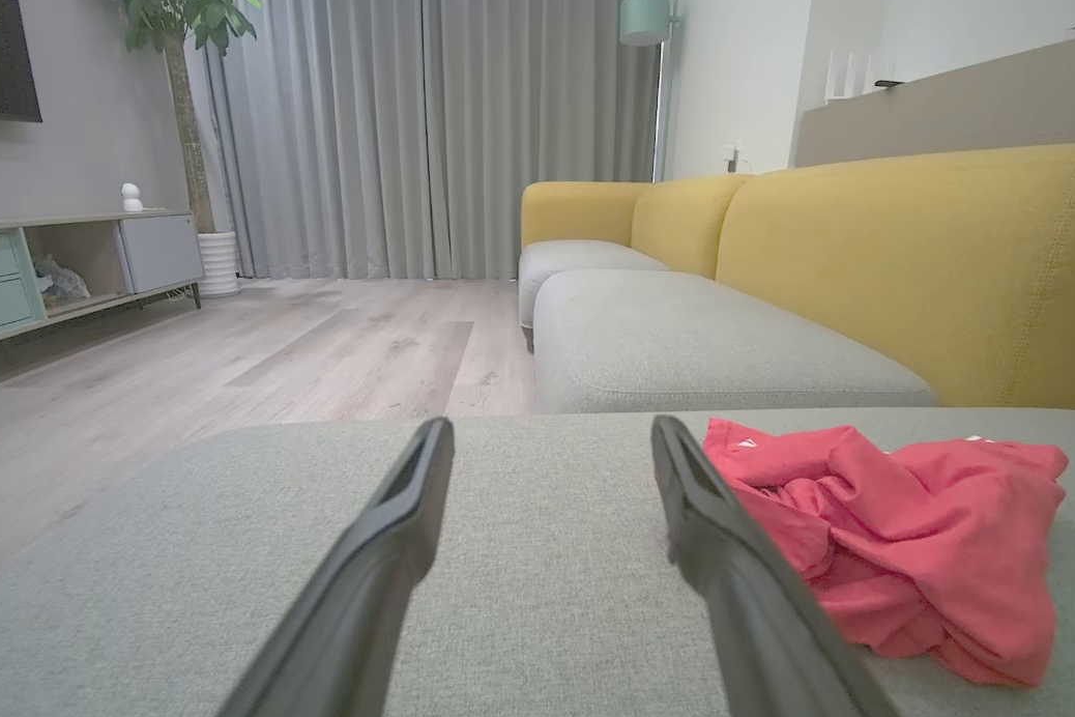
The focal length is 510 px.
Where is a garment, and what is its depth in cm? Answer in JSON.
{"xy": [910, 545], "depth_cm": 21.8}
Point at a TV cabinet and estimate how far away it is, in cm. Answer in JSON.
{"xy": [11, 278], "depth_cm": 157.2}
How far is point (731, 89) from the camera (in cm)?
224.6
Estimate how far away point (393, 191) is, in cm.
346.2
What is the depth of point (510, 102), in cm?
334.1
